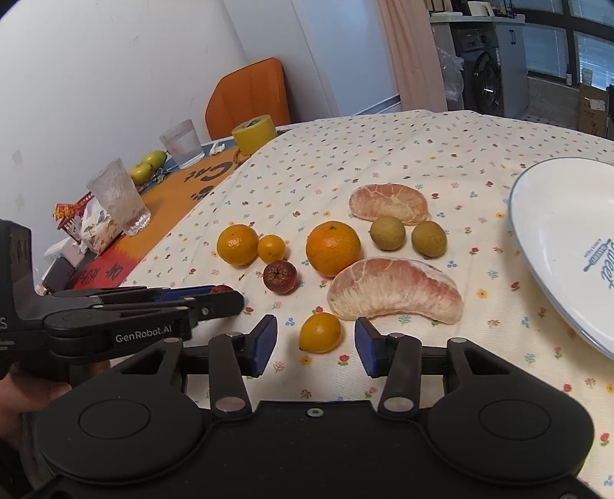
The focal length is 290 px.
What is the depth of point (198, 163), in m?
0.59
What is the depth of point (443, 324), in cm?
16.2
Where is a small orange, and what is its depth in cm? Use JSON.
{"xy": [333, 245], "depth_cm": 20.2}
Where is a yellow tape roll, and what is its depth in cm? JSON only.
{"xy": [252, 134], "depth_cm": 47.4}
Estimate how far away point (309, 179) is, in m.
0.34
